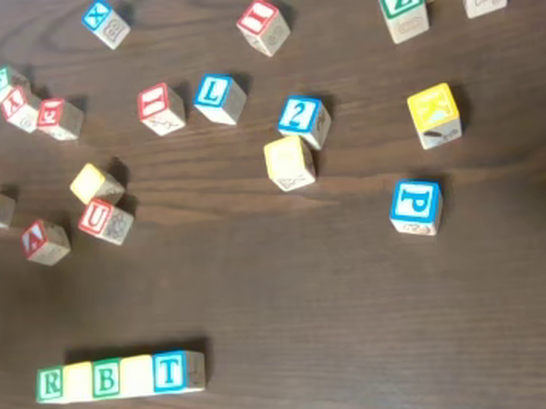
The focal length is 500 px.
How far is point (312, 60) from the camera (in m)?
0.435
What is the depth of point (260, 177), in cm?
42.8
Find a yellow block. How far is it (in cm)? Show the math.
Position in the image: (434, 113)
Edges: (412, 115), (453, 100)
Size in the image = √((453 − 412)² + (115 − 100)²) = 44 px
Real size ≈ 2.9 cm
Depth = focal length × real size / size in the image = 500 × 2.9 / 44 = 33.0 cm
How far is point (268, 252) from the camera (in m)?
0.409
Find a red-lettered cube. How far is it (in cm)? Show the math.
Position in the image: (160, 105)
Edges: (140, 120), (180, 100)
Size in the image = √((180 − 140)² + (120 − 100)²) = 45 px
Real size ≈ 4.0 cm
Depth = focal length × real size / size in the image = 500 × 4.0 / 45 = 44.4 cm
